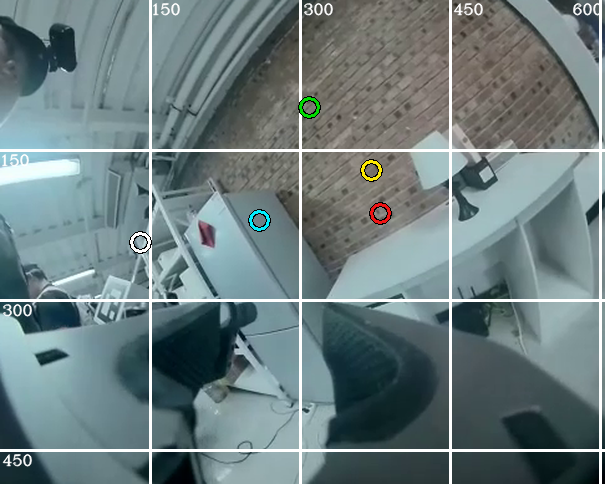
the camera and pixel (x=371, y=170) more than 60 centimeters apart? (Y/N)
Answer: Y
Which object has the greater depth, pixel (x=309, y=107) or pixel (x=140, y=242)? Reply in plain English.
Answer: Pixel (x=140, y=242).
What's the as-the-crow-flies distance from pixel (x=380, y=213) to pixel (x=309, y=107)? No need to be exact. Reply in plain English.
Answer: I'd say 86 centimeters.
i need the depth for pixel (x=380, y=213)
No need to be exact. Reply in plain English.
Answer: Roughly 118 centimeters from the viewpoint.
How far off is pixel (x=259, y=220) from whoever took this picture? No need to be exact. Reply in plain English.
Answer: 109 centimeters, roughly.
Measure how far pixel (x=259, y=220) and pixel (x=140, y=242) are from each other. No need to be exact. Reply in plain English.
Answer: ~158 centimeters
